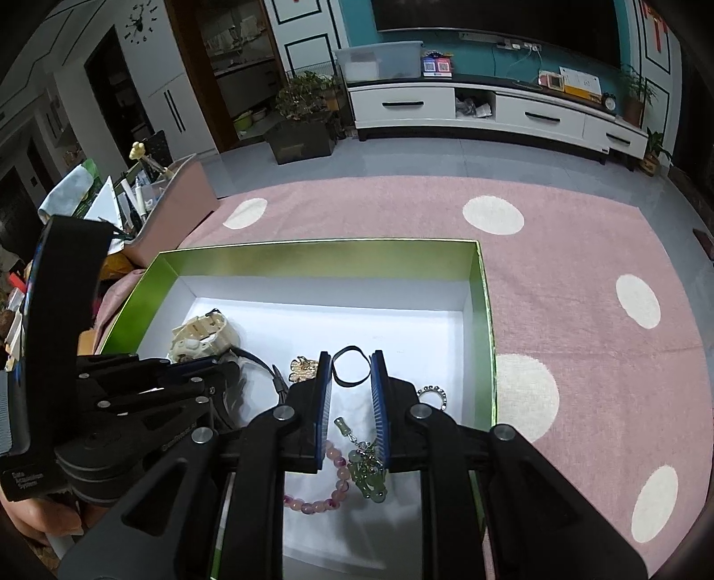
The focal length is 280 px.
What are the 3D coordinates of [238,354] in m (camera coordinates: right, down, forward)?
(-0.091, 0.051, 0.200)

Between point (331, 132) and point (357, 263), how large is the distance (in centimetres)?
158.3

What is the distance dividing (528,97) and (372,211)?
4.984ft

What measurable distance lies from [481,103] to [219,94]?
223.3 centimetres

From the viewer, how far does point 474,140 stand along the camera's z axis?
1.368m

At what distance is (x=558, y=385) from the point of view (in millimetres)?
147

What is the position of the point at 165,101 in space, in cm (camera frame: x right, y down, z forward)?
(-179.6, -180.8, 168.8)

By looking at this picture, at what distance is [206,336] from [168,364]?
8.9 centimetres

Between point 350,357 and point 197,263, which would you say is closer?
point 350,357

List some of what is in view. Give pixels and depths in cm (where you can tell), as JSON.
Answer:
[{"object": "black band", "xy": [351, 366]}, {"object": "box", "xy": [483, 304], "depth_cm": 12.6}, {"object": "white TV cabinet", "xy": [490, 111], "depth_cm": 120.6}, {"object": "jade charm", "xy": [367, 473], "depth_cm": 13.8}]

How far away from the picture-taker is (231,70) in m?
2.010

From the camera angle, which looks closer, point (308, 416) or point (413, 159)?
point (308, 416)

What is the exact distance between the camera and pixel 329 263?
0.188 m

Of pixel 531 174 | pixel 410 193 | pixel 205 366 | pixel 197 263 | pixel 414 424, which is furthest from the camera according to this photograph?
pixel 531 174

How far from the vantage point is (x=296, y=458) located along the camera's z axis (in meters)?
0.064

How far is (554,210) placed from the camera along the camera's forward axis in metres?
0.257

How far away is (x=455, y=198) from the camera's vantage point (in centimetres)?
29.8

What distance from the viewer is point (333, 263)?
0.187 meters
